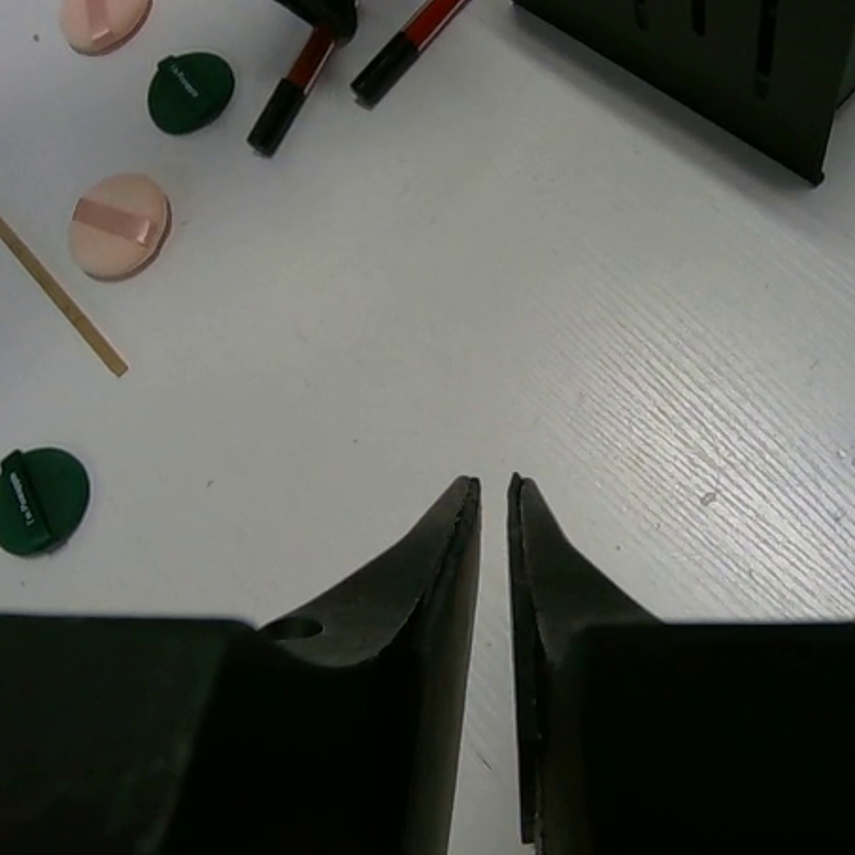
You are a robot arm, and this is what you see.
For the fingertips to be even with the tan stick @ (x=78, y=318), the arm must advance 20 centimetres.
Compared with the fingertips, the tan stick @ (x=78, y=318) sits off to the side by 23 centimetres left.
